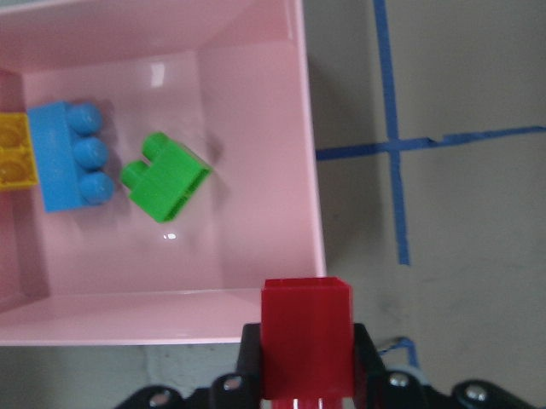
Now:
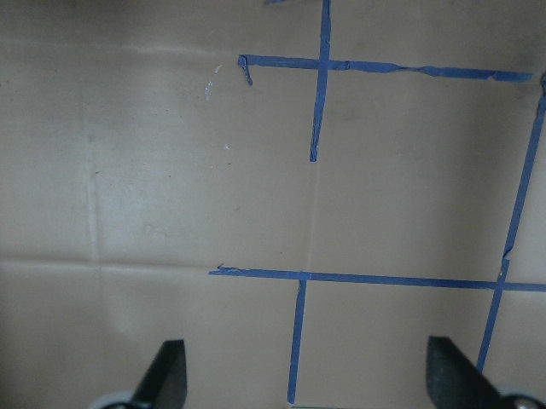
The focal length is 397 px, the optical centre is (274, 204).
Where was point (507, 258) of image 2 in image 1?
out of view
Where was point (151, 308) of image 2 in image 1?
out of view
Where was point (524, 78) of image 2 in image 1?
out of view
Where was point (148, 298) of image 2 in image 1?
out of view
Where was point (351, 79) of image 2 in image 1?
out of view
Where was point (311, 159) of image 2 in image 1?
out of view
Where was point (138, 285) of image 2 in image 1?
out of view
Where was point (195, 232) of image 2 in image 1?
out of view
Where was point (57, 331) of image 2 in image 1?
out of view
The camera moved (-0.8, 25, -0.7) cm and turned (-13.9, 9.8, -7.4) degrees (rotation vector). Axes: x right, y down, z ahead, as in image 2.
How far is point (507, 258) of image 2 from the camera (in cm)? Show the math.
Same point in image 1: out of view, so can't triangulate
Estimated depth ~ 47.3 cm
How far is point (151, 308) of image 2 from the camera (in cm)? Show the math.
Same point in image 1: out of view, so can't triangulate
Estimated depth ~ 48.9 cm
